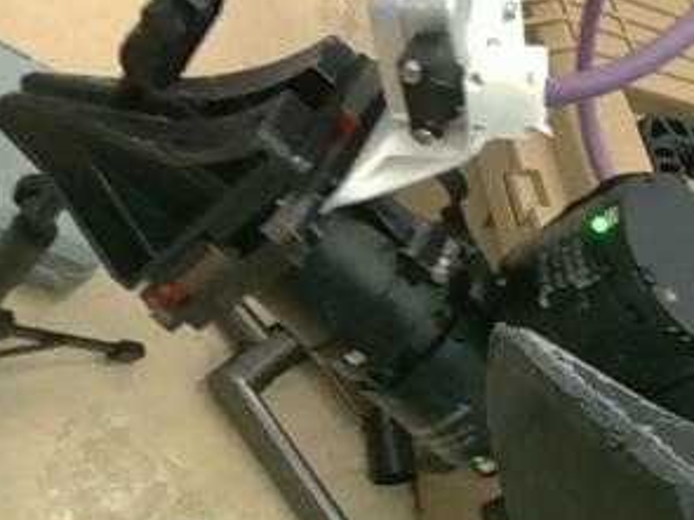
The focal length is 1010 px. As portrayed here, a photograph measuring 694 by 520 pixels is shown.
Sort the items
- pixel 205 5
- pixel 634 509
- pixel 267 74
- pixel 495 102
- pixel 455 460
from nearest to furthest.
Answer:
pixel 634 509 < pixel 495 102 < pixel 205 5 < pixel 267 74 < pixel 455 460

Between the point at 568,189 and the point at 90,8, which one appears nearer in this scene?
the point at 568,189

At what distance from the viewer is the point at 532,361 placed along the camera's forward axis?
0.426 feet

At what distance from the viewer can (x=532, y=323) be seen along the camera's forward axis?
0.988ft

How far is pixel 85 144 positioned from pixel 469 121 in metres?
0.133

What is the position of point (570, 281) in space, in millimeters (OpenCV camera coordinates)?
(61, 5, 292)

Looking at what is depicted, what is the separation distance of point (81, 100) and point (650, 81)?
0.370 m

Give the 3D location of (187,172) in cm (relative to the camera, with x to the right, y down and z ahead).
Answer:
(-4.8, -2.6, 29.6)

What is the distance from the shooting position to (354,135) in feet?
0.924

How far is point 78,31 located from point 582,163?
34.1cm

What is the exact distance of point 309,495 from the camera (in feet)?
1.887

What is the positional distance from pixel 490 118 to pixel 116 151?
0.124 metres

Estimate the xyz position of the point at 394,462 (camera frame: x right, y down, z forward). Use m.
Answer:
(0.026, 0.120, 0.624)

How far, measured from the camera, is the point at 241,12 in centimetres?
75.9

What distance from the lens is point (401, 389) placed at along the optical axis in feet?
1.063

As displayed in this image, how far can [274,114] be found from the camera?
0.923 feet

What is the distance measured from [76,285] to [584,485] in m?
0.475

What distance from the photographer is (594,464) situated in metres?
0.109

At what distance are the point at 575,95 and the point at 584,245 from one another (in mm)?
52

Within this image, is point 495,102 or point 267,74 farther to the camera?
point 267,74

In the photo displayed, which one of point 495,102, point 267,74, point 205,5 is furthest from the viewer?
point 267,74

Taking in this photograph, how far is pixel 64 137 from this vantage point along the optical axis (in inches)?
12.72

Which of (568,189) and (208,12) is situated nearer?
(208,12)
